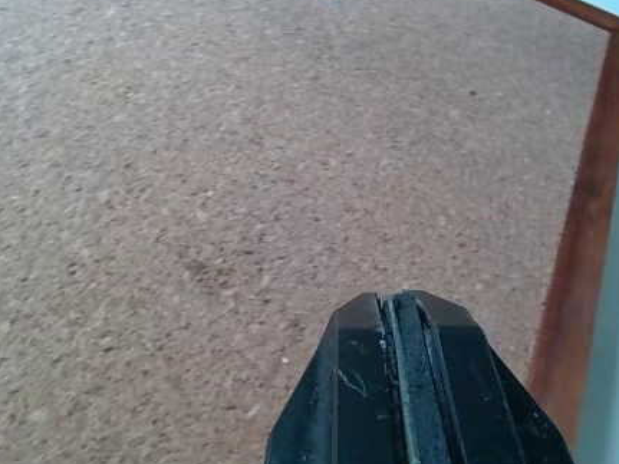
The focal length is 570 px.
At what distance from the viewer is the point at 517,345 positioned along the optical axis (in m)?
0.18

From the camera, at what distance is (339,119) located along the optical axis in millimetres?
235

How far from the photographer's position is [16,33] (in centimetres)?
23.5

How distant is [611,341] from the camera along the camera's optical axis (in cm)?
18.0

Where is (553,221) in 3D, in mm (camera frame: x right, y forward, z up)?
(96, 218, 4)

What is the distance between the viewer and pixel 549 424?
0.06m

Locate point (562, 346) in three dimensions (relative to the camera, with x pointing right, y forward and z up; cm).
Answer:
(8.2, 17.7, -3.7)

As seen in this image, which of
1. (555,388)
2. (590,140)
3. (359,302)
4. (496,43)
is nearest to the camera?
(359,302)

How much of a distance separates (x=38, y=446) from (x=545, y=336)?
15.0 cm

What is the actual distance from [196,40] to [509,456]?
9.12 inches

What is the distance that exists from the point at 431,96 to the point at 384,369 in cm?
20.7

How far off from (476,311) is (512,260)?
0.095ft

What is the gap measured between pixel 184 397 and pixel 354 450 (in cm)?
10.2

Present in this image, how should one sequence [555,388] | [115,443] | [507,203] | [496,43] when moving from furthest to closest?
[496,43] → [507,203] → [555,388] → [115,443]

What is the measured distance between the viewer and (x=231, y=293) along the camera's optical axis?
0.571 feet

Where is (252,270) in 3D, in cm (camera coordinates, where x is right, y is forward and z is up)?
(-1.8, 18.1, -1.2)

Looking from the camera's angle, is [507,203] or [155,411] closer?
[155,411]

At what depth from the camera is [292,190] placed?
0.677 feet

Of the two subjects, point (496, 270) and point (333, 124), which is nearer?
point (496, 270)

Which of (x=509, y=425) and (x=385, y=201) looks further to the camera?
(x=385, y=201)

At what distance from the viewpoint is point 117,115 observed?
216mm

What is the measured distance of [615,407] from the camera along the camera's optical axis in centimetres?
16.4

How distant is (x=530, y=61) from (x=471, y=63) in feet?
0.12
